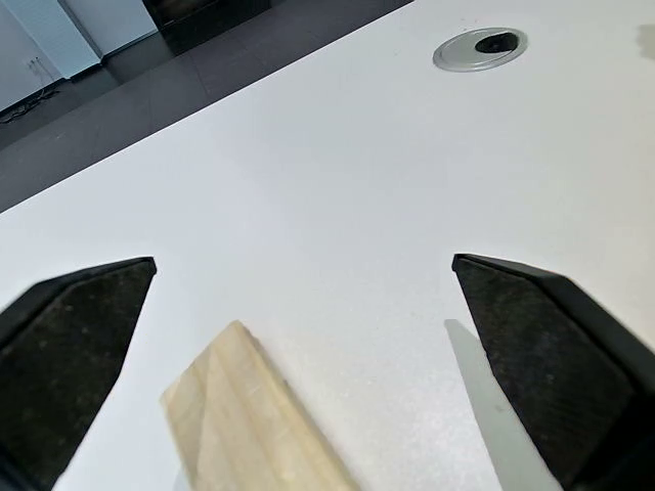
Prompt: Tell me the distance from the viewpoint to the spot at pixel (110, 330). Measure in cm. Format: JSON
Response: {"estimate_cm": 8}

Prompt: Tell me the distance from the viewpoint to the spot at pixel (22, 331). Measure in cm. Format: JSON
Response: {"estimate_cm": 6}

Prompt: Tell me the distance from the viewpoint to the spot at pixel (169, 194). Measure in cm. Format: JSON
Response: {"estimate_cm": 26}

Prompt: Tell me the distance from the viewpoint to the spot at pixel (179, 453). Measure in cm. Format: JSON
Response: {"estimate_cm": 12}

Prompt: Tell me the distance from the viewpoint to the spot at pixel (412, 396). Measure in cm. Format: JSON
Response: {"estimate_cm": 11}

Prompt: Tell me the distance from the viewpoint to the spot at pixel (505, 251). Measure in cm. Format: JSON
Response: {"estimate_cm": 13}

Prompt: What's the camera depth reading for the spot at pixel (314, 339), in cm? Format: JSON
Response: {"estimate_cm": 13}

